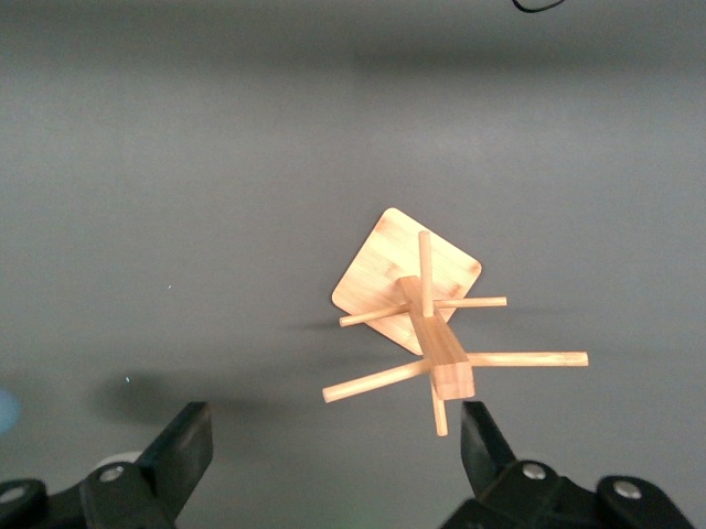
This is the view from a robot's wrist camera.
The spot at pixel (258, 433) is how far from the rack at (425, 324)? about 40.2 cm
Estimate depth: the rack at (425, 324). about 37.7 cm
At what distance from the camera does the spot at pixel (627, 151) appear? about 59.0 cm
